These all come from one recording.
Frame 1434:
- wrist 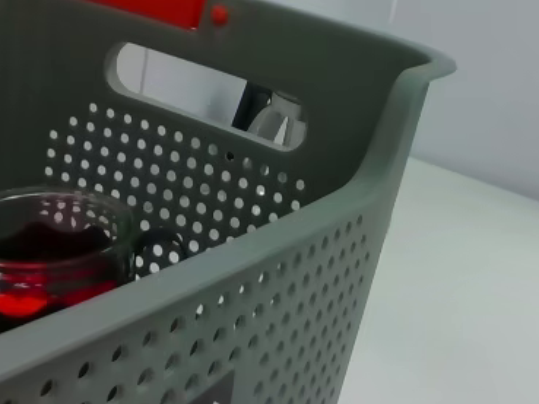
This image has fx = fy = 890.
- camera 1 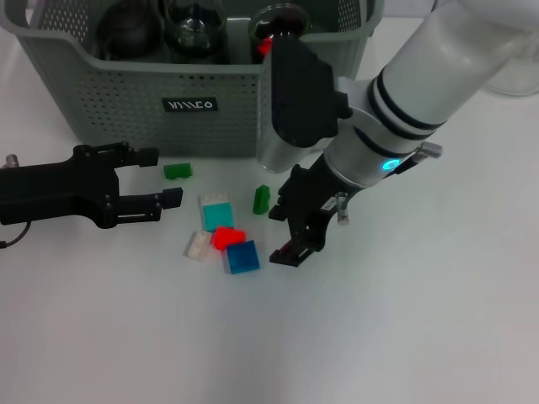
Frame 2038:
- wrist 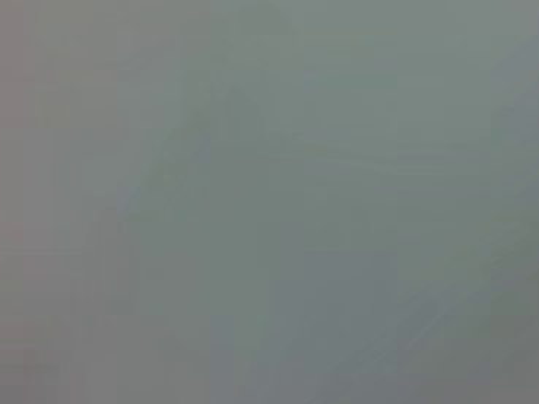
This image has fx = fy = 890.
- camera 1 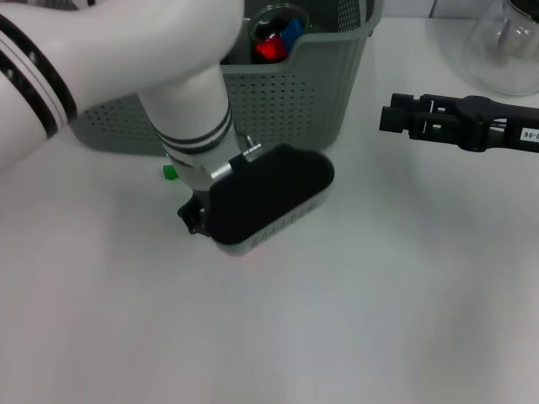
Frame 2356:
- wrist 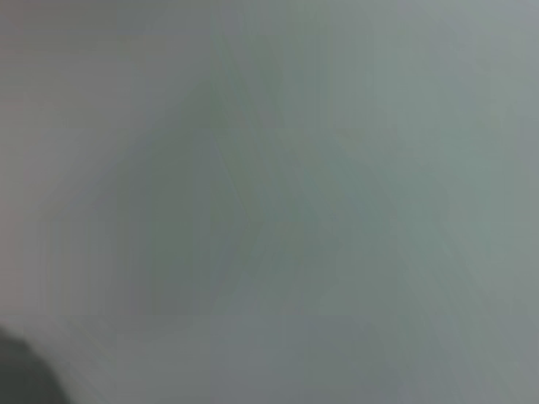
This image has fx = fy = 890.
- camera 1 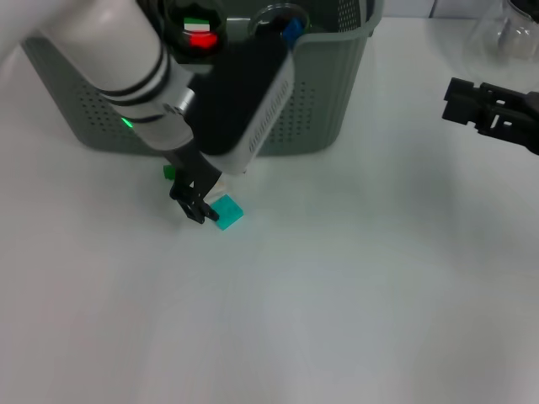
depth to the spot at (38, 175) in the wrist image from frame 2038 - 0.204 m
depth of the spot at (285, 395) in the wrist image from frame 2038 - 0.196 m
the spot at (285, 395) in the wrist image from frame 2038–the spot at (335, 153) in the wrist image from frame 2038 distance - 0.055 m
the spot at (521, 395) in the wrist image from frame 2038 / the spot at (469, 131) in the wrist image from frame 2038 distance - 0.057 m
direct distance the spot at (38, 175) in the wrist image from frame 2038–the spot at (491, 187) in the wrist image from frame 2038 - 0.100 m
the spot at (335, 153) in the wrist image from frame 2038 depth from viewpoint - 0.191 m
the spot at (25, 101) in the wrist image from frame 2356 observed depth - 0.283 m
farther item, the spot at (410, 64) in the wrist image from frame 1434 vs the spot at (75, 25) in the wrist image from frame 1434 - the spot at (75, 25) in the wrist image from frame 1434
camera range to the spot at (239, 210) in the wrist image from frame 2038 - 0.196 m
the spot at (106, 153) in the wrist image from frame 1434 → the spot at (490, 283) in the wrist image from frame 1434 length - 0.319 m
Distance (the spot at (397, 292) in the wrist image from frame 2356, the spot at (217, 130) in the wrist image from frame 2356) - 0.073 m
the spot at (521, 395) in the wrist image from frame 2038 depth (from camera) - 0.188 m
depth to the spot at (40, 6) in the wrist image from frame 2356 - 0.289 m
